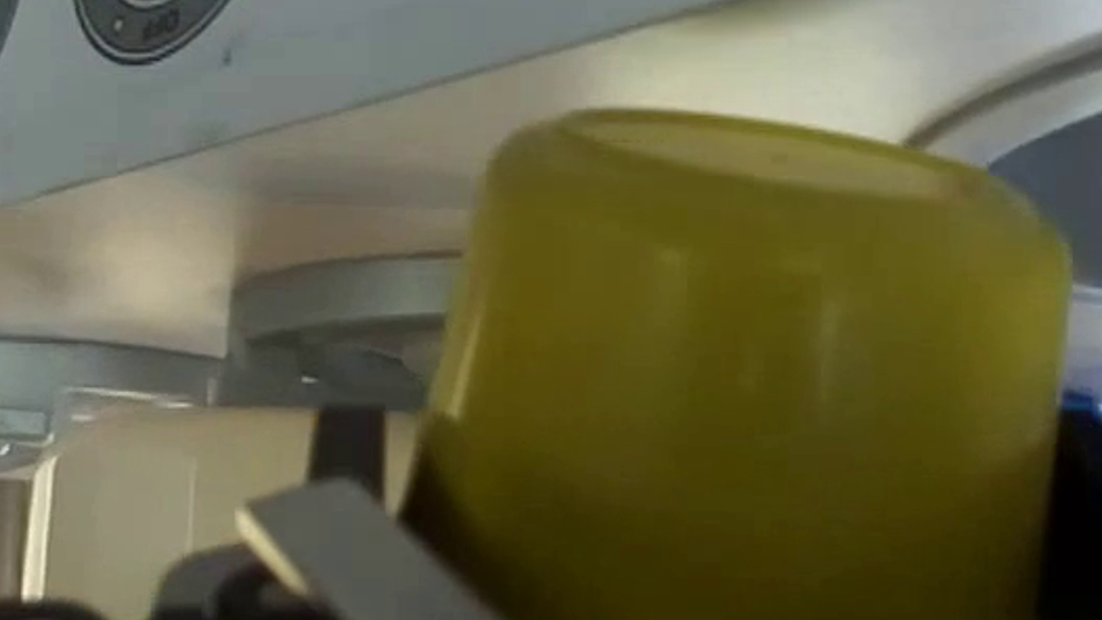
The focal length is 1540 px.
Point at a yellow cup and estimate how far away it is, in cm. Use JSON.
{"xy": [748, 371], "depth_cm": 11.9}
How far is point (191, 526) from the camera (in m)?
0.271
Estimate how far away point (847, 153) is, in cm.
14.3
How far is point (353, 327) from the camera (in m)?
0.284
